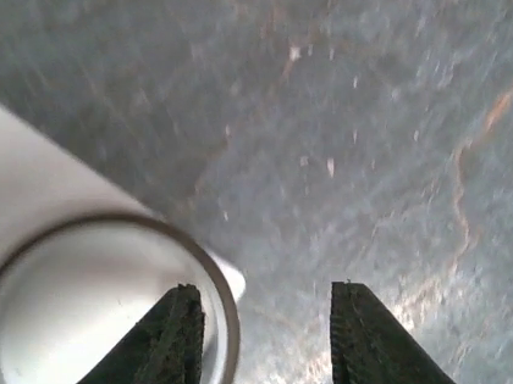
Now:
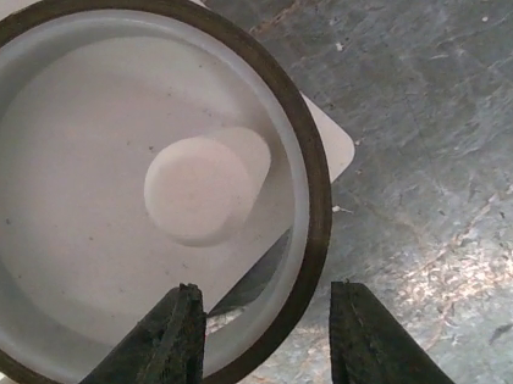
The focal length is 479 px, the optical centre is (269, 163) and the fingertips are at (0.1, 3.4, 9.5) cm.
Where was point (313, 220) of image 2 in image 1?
[231, 331]
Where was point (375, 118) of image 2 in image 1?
[254, 258]
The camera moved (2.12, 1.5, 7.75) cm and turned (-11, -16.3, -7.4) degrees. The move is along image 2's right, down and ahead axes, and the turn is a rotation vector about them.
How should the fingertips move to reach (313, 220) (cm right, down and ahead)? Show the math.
In image 1: (231, 331)
Lens distortion: small
Corrected for the turn = (231, 331) rotated by (11, 16.3, 7.4) degrees = (352, 237)
Shift in x = 352 − 313 = 39 px
Pixels from centre = 352 − 269 = 83 px
Depth = (focal length × move right − pixels from centre × move ahead) / shift = (479 × 2.12 − 83 × 7.75) / 39 = (1015.48 − 643.25) / 39 = 372.23 / 39 = 9.5 cm
Right of the camera = (x − centre x) × depth / focal length = (313 − 269) × 9.5 / 479 = 0.9 cm
Down from the camera = (y − centre y) × depth / focal length = (220 − 163) × 9.5 / 479 = 1.1 cm
Offset = (right, down, depth) − fingertips = (0.9, 1.1, 9.5) − (0.1, 3.4, 9.5) = (0.8, -2.3, 0.0) cm
Between the fingers? no
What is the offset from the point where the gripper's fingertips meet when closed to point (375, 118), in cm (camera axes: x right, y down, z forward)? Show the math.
In image 1: (254, 258)
Lens distortion: small
Corrected for the turn = (254, 258) rotated by (11, 16.3, 7.4) degrees = (385, 172)
Shift in y = 172 − 118 = 54 px
Pixels from centre = 172 − 163 = 9 px
Depth = (focal length × move down − pixels from centre × move ahead) / shift = (479 × 1.5 − 9 × 7.75) / 54 = (718.5 − 69.75) / 54 = 648.75 / 54 = 12.0 cm
Right of the camera = (x − centre x) × depth / focal length = (375 − 269) × 12.0 / 479 = 2.7 cm
Down from the camera = (y − centre y) × depth / focal length = (118 − 163) × 12.0 / 479 = -1.1 cm
Offset = (right, down, depth) − fingertips = (2.7, -1.1, 12.0) − (0.1, 3.4, 9.5) = (2.6, -4.5, 2.5) cm
Between the fingers? no
